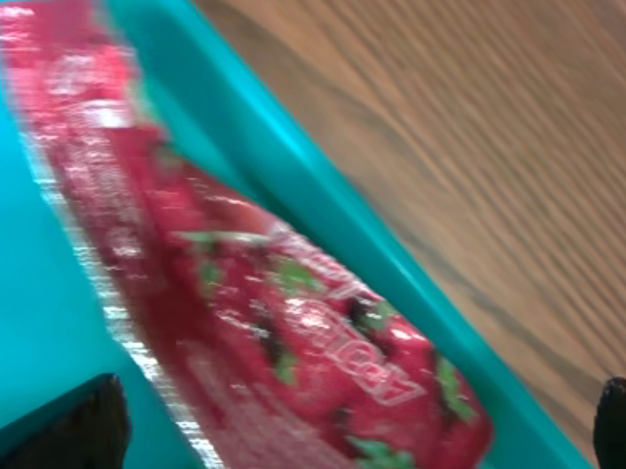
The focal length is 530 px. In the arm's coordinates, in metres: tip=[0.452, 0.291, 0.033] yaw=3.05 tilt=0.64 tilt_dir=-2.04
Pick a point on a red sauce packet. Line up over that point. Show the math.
Red sauce packet: pixel (329, 416)
Spot straight below the gripper: (335, 388)
Error right in the picture ≈ -0.002 m
Error up in the picture ≈ -0.005 m
Picture right, in the arm's axes = (cos(yaw), sin(yaw)) = (cos(3.05), sin(3.05)) = (-0.996, 0.091)
Picture up, in the arm's axes = (-sin(yaw), cos(yaw)) = (-0.091, -0.996)
Move = error right × picture right + error up × picture up = -0.002 × (-0.996, 0.091) + (-0.005) × (-0.091, -0.996) = (0.002, 0.005) m
Goal = tip + move = (0.452, 0.291) + (0.002, 0.005) = (0.454, 0.296) m
Length of the move = √(0.002² + 0.005²) = 0.005 m
Lined up to begin with (within 0.02 m)? 0.005 < 0.02, so yes
